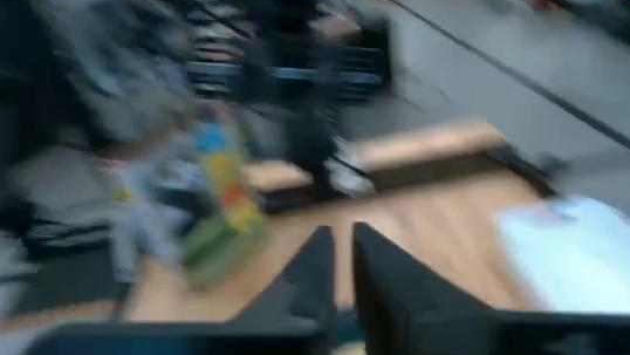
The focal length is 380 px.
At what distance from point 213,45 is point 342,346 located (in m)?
0.383

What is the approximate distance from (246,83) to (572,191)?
6.359 feet

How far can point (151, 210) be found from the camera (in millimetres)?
520

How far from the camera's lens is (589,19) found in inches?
136.98

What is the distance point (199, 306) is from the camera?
0.595m

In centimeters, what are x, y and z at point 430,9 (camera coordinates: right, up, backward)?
(145.7, 212.3, -488.8)

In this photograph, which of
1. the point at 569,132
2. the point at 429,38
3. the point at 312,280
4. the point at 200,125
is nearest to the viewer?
the point at 312,280

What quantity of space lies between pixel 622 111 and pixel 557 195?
2220 millimetres

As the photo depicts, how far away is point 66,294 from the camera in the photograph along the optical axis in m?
0.669

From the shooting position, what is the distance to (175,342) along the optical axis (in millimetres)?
33

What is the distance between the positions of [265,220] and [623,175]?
1.918m

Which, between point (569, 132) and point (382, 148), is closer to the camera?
point (382, 148)

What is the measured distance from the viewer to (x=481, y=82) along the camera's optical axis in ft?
9.674

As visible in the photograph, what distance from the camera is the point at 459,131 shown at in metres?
0.862

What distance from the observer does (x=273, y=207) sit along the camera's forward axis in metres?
0.746

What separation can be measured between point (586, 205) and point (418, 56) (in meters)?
3.394

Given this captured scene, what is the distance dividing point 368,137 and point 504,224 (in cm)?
207.3

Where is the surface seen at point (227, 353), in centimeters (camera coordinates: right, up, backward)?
(-0.8, -1.6, -3.3)

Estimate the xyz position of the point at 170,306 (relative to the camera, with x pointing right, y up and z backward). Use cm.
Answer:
(-23.7, -21.1, -60.6)

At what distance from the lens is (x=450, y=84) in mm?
3011

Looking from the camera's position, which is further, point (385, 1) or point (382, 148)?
point (385, 1)

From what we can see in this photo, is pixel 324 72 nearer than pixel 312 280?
No

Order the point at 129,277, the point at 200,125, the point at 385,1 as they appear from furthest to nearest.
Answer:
the point at 385,1 → the point at 129,277 → the point at 200,125
